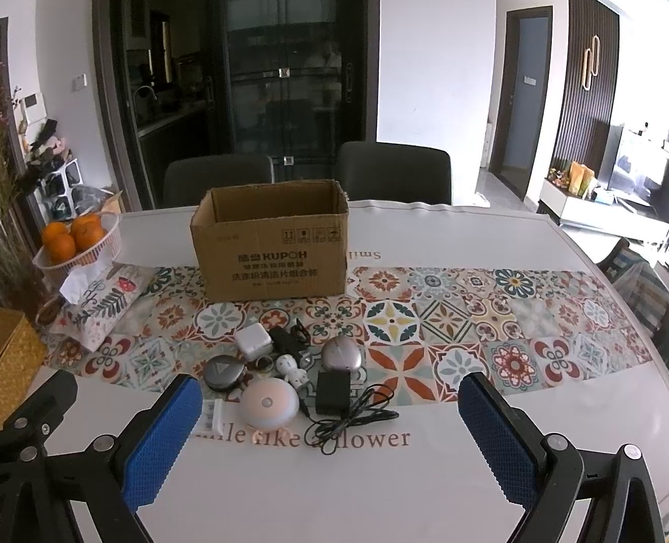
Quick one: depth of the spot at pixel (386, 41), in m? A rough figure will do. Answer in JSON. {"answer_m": 1.19}
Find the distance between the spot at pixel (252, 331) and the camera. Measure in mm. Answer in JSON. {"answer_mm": 427}
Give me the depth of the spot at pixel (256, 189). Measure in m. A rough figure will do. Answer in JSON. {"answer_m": 0.54}
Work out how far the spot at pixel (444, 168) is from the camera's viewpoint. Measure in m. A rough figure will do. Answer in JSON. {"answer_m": 0.93}
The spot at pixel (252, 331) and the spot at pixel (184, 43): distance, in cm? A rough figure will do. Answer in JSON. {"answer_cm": 391}
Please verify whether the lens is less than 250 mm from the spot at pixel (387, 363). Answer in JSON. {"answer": false}
